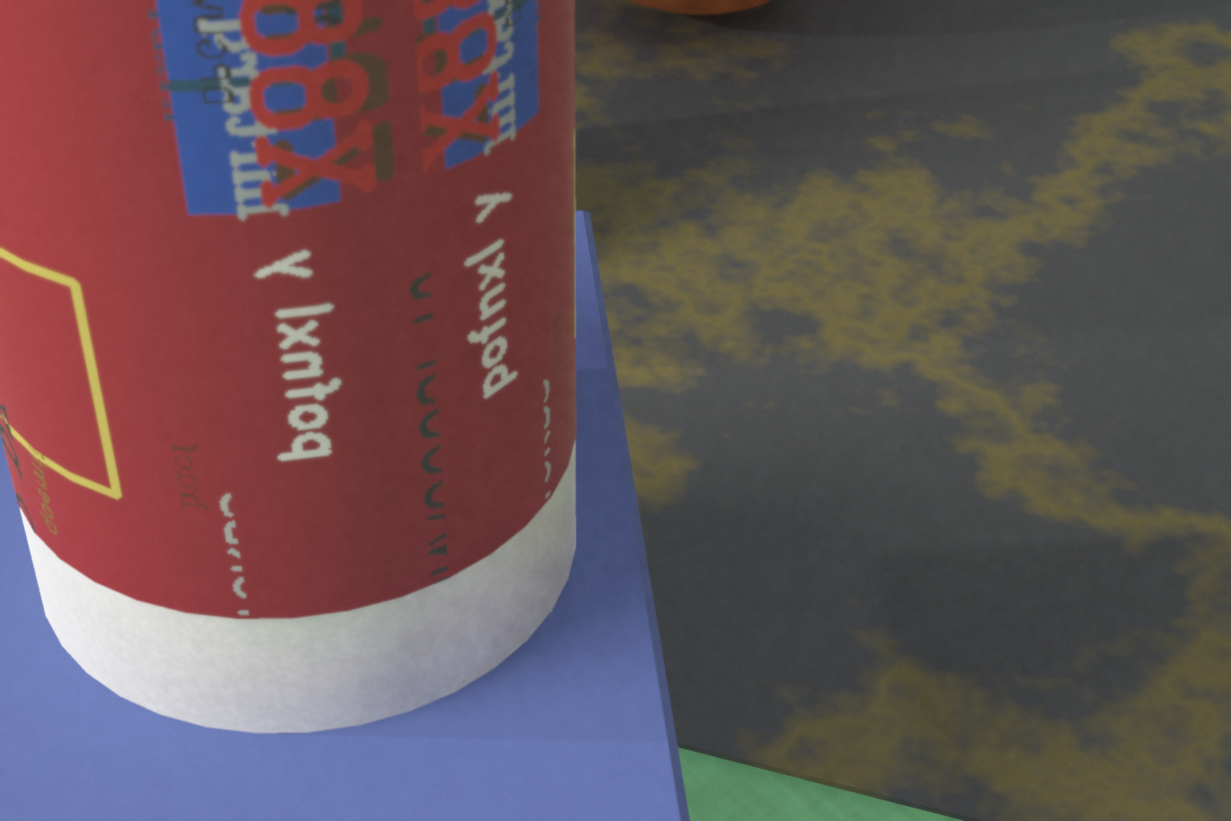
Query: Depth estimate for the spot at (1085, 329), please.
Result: Approximately 34.1 cm.
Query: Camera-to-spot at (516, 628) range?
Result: About 18.8 cm from the camera.
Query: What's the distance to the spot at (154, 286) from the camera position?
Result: Estimated at 14.9 cm.
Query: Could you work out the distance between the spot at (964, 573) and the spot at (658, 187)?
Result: Close to 11.8 cm.
